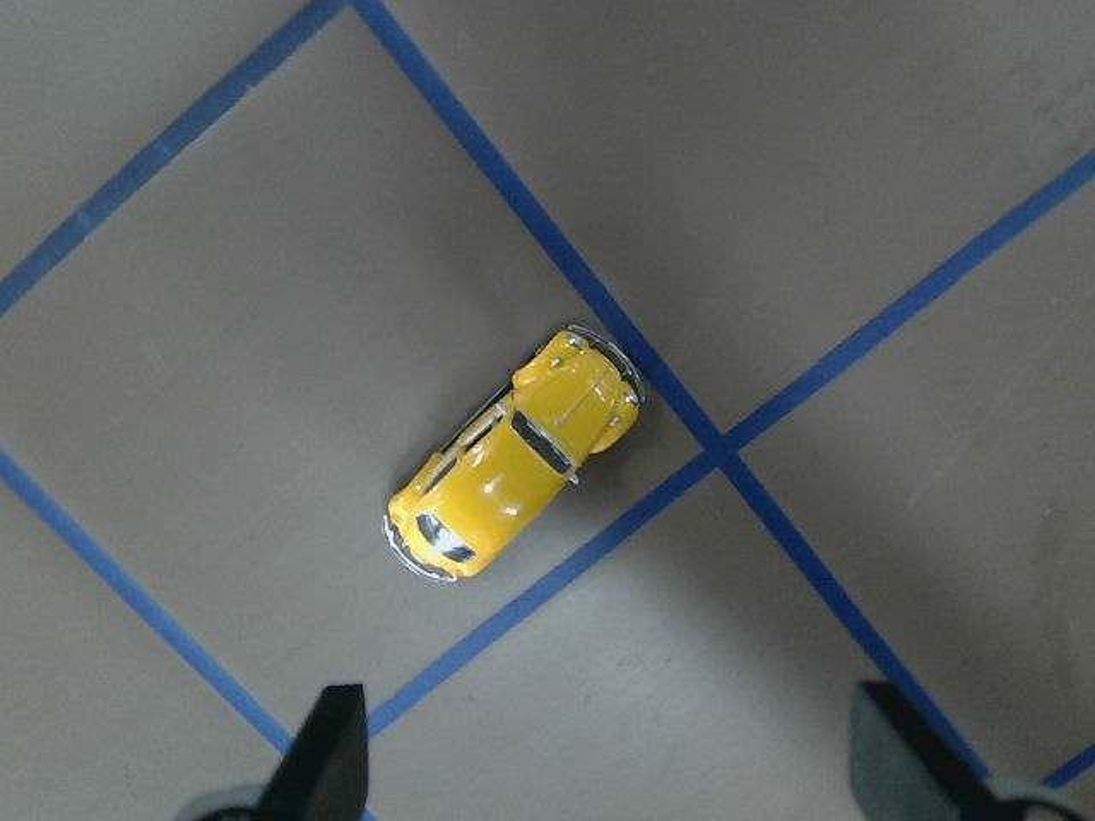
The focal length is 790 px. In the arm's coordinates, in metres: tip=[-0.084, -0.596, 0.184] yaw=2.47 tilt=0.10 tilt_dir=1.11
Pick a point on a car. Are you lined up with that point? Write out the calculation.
Car: pixel (575, 397)
Where the gripper would land: (574, 479)
Offset right in the image: about 0.001 m
Offset up in the image: about 0.031 m
Image right, in the arm's axes = (cos(yaw), sin(yaw)) = (cos(2.47), sin(2.47)) = (-0.783, 0.622)
Image up, in the arm's axes = (-sin(yaw), cos(yaw)) = (-0.622, -0.783)
Move = offset right * image right + offset up * image up = 0.001 * (-0.783, 0.622) + 0.031 * (-0.622, -0.783) = (-0.020, -0.024) m
Goal = tip + move = (-0.084, -0.596) + (-0.020, -0.024) = (-0.104, -0.620) m
Length of the move = sqrt((-0.020)^2 + (-0.024)^2) = 0.031 m
Lined up (within 0.02 m)? 0.031 >= 0.02, so no
